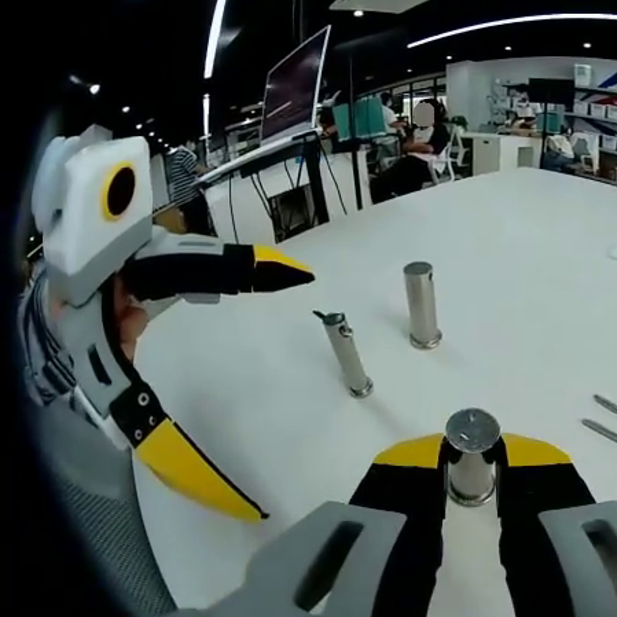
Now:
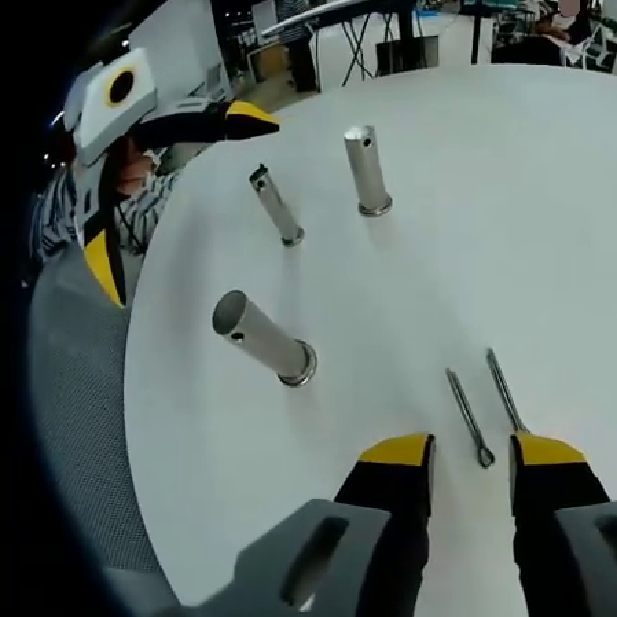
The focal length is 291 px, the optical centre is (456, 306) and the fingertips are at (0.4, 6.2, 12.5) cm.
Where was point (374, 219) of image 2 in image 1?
[430, 349]
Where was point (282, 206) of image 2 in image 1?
[354, 354]
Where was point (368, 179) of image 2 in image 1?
[426, 311]
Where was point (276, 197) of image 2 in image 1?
[355, 343]
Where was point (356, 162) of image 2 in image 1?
[417, 296]
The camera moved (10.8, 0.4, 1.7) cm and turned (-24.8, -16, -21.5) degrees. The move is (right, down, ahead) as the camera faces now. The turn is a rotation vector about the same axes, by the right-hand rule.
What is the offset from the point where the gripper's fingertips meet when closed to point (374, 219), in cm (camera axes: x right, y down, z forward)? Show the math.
Same point in image 1: (430, 349)
Lens distortion: small
Without the rotation = (430, 349) rotated by (24.8, 16, 21.5) degrees = (522, 225)
Disparity in x = 522 - 374 = 148 px
Pixels from centre = 522 - 456 = 66 px
Depth = (focal length * move right - pixels from centre * move ahead) / disparity = (291 * 10.8 - 66 * 1.7) / 148 = (3142.8 - 112.2) / 148 = 3030.6 / 148 = 20.5 cm
Right of the camera ≈ -6.2 cm
Down from the camera ≈ -6.6 cm
Offset = (right, down, depth) - fingertips = (-6.2, -6.6, 20.5) - (0.4, 6.2, 12.5) = (-6.6, -12.8, 8.0) cm
Would closing now pinch that exact spot? no
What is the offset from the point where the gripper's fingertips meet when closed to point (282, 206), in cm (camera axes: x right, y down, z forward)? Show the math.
Same point in image 1: (354, 354)
Lens distortion: too large to triangulate
Depth ≈ 15.7 cm
Right of the camera ≈ -11.4 cm
Down from the camera ≈ -6.5 cm
Offset = (right, down, depth) - fingertips = (-11.4, -6.5, 15.7) - (0.4, 6.2, 12.5) = (-11.8, -12.7, 3.2) cm
Would closing now pinch that exact spot? no
